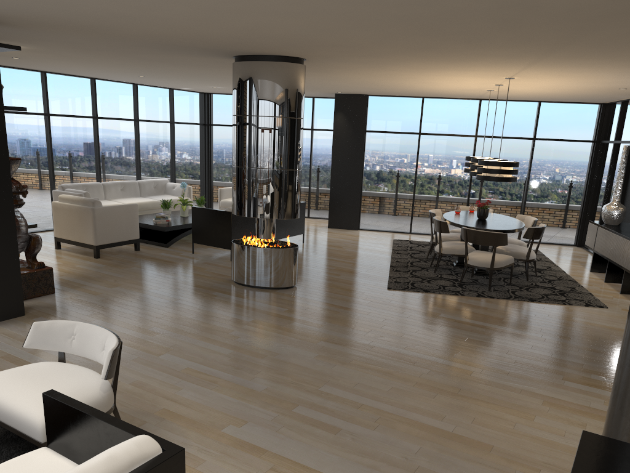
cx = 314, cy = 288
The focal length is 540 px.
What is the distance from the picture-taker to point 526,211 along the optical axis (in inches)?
432

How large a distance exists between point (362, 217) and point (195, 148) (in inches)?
170

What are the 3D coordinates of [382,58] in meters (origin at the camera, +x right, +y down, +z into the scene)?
(0.74, -2.51, 5.92)

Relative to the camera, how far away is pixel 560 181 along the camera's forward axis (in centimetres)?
1071

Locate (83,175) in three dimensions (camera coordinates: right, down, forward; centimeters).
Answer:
(-440, -216, 1034)

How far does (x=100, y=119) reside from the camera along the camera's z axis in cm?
1043

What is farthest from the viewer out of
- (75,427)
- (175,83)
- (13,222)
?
(175,83)

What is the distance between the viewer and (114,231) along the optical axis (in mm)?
8159

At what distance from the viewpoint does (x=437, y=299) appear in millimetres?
6762

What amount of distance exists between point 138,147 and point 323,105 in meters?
4.18

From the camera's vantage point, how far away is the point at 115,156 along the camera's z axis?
10.9 meters

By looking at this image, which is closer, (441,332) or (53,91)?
(441,332)

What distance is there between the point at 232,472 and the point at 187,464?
28 cm

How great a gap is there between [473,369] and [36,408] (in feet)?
11.1

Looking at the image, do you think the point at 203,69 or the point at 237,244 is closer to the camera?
the point at 237,244

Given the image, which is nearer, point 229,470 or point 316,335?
point 229,470

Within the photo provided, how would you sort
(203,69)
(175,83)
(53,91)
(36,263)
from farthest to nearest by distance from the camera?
(175,83) → (53,91) → (203,69) → (36,263)

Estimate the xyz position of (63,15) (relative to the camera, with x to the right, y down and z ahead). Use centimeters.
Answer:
(-206, -224, 446)

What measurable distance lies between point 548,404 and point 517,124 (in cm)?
793

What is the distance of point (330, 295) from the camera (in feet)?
22.0

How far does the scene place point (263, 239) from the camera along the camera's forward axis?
6731mm

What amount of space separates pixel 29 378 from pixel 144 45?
13.7ft

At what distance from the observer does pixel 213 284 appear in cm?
693
